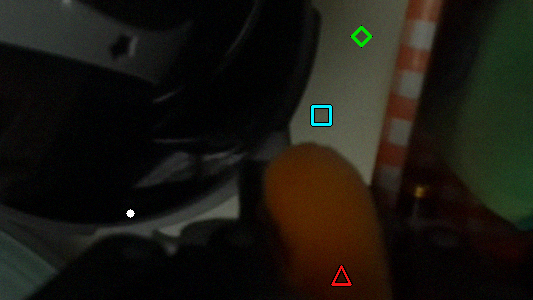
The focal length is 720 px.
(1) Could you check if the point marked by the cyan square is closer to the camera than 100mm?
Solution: No
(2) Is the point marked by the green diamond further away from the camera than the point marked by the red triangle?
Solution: Yes
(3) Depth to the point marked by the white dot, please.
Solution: Roughly 190mm
